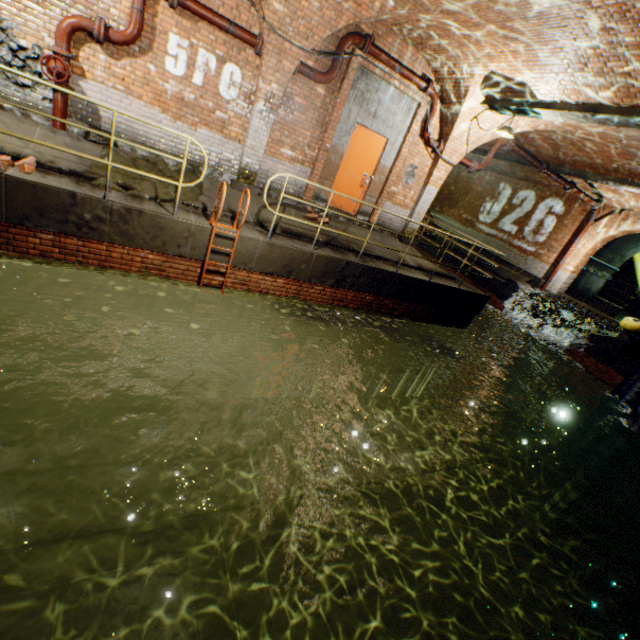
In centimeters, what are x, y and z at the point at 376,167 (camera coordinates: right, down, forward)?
(155, -415, 923)

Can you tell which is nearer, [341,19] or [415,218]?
[341,19]

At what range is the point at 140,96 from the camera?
6671 millimetres

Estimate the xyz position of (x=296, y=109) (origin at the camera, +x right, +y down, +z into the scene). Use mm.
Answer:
(-540, -4829, 7809)

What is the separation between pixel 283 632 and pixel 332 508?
2.62 m

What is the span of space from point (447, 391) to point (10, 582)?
14.4 metres

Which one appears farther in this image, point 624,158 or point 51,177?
point 624,158

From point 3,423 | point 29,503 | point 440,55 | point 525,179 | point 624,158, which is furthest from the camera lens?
point 525,179

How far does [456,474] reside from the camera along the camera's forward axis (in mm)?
10787

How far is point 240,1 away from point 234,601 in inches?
430

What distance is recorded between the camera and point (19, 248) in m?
5.37

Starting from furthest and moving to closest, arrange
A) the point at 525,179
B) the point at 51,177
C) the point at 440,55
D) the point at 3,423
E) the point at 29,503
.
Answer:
the point at 525,179, the point at 440,55, the point at 3,423, the point at 29,503, the point at 51,177

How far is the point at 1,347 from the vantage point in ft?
19.8

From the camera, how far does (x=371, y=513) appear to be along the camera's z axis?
851cm

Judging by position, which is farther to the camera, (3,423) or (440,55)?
(440,55)

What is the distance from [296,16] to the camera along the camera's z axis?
6387 millimetres

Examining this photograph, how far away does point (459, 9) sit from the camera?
18.7 feet

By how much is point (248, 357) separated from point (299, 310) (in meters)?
1.69

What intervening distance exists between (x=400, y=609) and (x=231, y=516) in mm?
3937

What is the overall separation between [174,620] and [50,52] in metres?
9.70

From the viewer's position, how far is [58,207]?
522 cm

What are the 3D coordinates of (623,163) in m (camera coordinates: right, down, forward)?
(8.24, -4.24, 9.02)

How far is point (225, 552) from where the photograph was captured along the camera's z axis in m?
6.50
